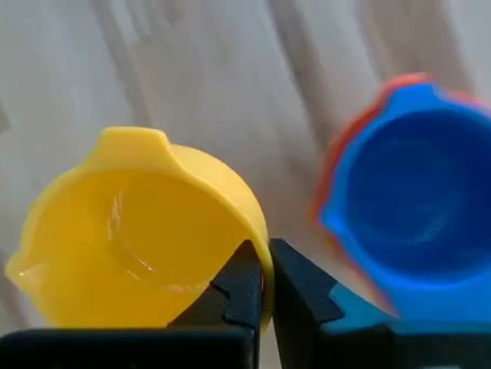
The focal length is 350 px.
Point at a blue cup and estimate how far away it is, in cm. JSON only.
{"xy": [427, 211], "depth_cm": 17.6}
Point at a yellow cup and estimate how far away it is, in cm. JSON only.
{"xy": [141, 221], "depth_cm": 12.8}
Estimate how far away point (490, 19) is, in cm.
18.3
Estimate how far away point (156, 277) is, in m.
0.131
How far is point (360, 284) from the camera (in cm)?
20.3
